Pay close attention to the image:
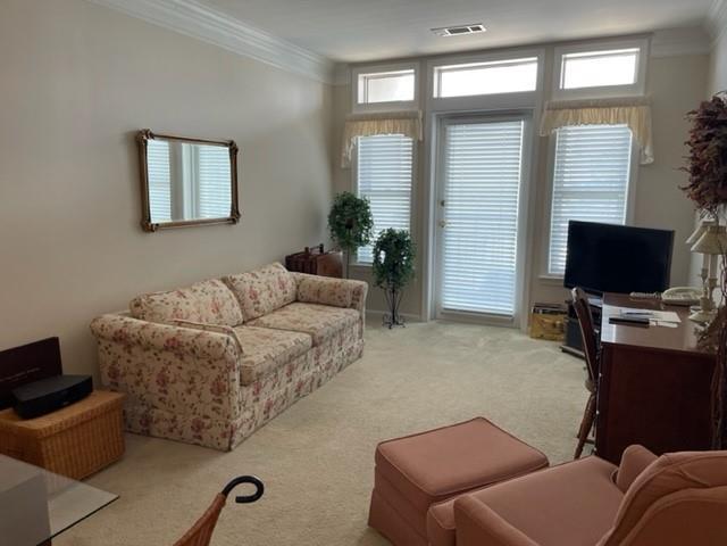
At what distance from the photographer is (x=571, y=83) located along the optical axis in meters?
4.85

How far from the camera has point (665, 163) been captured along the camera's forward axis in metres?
4.57

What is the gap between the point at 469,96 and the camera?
5.18 meters

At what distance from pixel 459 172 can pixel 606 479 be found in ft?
13.3

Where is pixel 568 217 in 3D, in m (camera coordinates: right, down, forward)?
(2.00, -0.54, 5.02)

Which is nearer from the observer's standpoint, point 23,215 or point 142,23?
point 23,215

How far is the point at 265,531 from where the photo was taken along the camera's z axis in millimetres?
2236

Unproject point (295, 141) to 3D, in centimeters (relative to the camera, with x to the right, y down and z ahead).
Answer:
(-69, -133, 523)

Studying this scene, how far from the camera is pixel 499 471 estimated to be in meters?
2.00

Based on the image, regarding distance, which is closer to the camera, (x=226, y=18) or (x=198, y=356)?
(x=198, y=356)

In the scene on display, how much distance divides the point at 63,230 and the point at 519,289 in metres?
4.10

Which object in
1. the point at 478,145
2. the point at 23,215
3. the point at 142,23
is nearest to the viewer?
the point at 23,215

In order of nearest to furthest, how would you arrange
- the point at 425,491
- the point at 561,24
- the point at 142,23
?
the point at 425,491, the point at 142,23, the point at 561,24

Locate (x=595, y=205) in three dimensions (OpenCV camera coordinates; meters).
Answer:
(2.21, -0.64, 4.90)

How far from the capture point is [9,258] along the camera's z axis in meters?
2.76

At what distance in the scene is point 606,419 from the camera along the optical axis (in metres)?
2.33

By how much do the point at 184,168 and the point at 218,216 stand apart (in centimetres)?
53

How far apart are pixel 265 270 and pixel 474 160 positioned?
249 cm

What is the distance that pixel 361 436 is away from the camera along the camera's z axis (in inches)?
122

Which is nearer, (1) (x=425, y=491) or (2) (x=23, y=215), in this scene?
(1) (x=425, y=491)

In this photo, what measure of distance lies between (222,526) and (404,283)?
347cm

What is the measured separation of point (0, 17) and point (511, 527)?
3.28 m

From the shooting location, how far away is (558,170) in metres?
4.99
